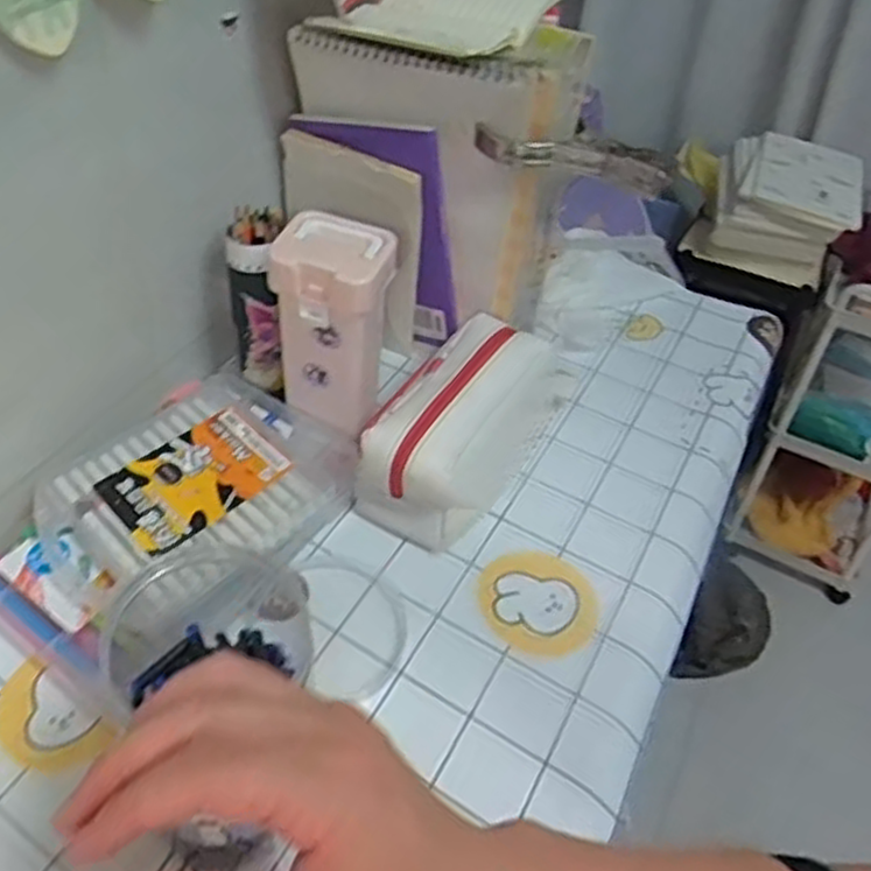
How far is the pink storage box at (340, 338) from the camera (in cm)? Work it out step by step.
Endpoints: (338, 216), (310, 416)
Real size ≈ 15.4 cm
Apparent size = sqrt((338 - 310)^2 + (416 - 216)^2) = 202 px
Focal length ≈ 840 px
Depth = focal length * real size / apparent size = 840 * 15.4 / 202 = 64.0 cm
